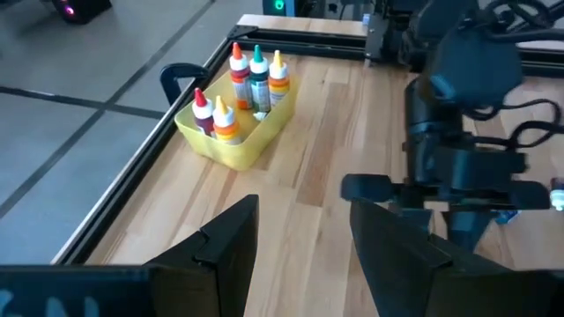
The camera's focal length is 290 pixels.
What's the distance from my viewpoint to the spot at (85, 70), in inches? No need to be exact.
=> It's 91in away.
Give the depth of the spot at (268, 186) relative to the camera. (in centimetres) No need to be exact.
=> 42cm from the camera.
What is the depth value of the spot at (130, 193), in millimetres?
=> It's 420mm away.
